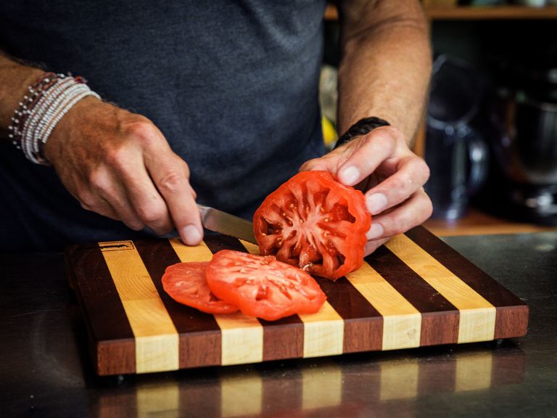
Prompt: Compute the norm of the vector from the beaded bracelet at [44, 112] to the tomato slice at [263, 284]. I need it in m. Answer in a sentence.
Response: The beaded bracelet at [44, 112] and the tomato slice at [263, 284] sit about 0.287m from each other.

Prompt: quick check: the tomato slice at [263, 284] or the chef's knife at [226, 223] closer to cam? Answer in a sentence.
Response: Looking at the tomato slice at [263, 284] and the chef's knife at [226, 223], the camera sits closer to the tomato slice.

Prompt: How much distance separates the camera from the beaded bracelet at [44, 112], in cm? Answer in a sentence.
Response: The camera is separated from the beaded bracelet at [44, 112] by 104.3cm.

